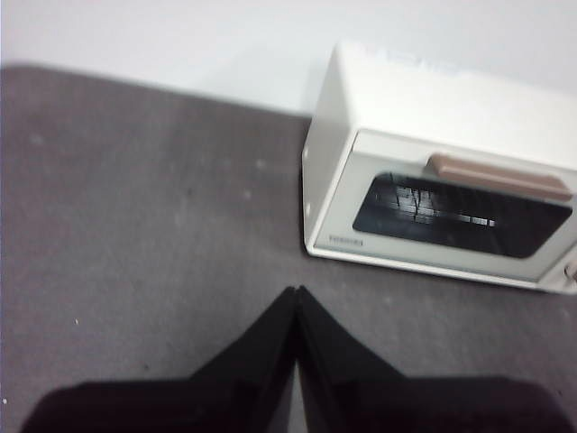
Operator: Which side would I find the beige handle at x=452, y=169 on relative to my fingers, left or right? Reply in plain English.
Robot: Right.
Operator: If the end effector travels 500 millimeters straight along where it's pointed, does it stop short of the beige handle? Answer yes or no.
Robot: No.
